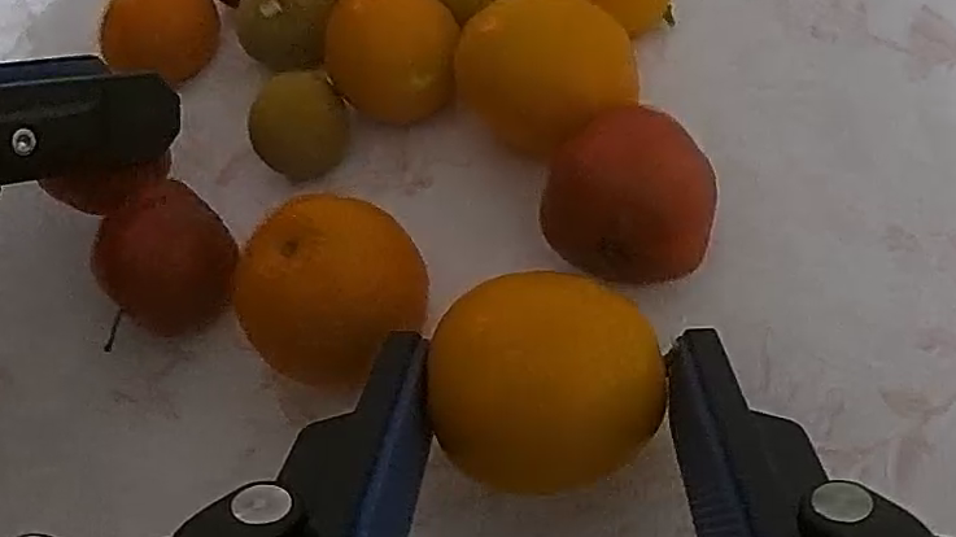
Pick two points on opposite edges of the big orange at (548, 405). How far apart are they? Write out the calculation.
Actual size ~ 3.2 cm
Edge pixels: (530, 272), (561, 491)
Size in the image = sqrt((561 - 530)**2 + (491 - 272)**2) = 221 px
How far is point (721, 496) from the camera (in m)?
0.082
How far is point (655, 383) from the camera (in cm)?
10.8
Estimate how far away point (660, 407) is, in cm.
10.9
